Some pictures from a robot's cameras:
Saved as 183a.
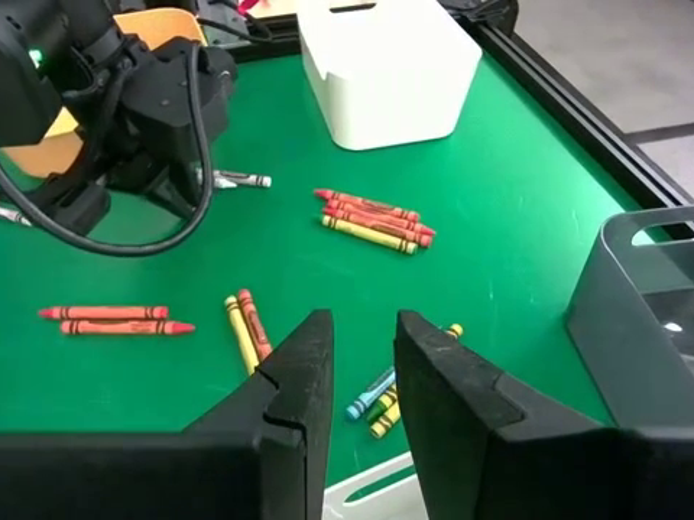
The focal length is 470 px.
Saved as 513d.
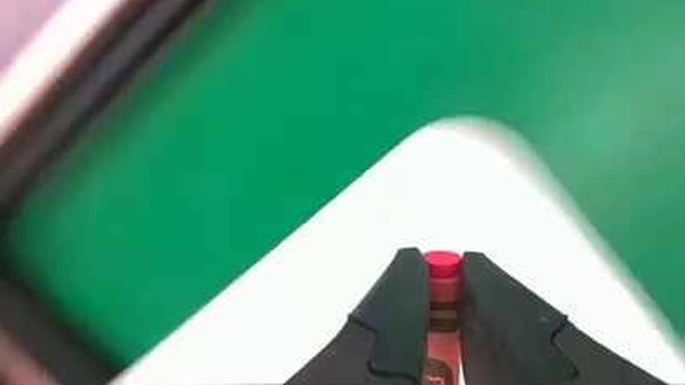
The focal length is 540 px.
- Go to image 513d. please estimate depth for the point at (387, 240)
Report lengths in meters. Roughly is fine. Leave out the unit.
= 0.25
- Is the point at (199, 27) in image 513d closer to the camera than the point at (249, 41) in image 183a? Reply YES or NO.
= YES
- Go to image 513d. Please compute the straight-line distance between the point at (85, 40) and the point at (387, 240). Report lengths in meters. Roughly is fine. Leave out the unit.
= 0.16
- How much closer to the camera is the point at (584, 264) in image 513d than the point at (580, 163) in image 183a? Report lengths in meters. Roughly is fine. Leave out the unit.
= 0.21
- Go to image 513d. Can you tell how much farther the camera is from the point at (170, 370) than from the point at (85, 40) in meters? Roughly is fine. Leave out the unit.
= 0.04
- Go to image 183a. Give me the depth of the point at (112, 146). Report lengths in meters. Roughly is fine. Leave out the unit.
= 0.28
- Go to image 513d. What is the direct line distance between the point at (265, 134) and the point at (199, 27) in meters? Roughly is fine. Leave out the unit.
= 0.05
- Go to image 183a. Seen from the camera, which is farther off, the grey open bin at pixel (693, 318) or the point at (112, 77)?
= grey open bin at pixel (693, 318)
